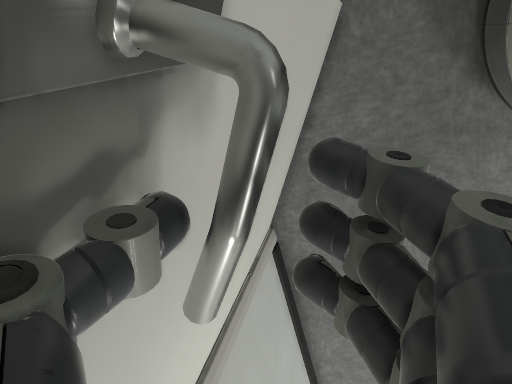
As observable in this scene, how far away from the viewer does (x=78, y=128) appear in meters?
0.12

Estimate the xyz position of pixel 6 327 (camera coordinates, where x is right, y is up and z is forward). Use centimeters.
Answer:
(-5.6, -3.1, 7.8)

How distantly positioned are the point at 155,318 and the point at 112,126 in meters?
0.20

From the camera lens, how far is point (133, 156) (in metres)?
0.16

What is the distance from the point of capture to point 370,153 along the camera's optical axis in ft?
0.41

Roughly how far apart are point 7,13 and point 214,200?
0.27 meters

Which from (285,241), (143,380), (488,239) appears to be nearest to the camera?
(488,239)

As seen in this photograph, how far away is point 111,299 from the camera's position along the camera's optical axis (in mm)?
111

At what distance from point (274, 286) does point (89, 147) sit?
1.22 meters

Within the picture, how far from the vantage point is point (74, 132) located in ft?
0.39

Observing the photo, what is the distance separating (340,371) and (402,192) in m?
1.69

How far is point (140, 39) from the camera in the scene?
10.6 cm

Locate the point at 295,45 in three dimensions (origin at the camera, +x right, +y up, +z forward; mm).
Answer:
(54, 200, 476)

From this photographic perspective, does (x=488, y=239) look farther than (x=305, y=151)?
No

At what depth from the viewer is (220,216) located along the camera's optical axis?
0.400 ft

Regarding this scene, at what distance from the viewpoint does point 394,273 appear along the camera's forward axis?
0.381 feet

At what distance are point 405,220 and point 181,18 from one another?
90 millimetres

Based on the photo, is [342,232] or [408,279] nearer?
[408,279]

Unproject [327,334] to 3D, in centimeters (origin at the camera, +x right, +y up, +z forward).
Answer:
(30.6, -61.0, 148.7)

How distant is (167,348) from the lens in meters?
0.37

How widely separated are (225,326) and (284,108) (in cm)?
88.4

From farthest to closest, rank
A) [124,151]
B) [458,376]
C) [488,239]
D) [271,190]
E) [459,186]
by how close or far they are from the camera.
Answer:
[459,186] > [271,190] > [124,151] > [488,239] > [458,376]

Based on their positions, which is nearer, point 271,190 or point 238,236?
point 238,236
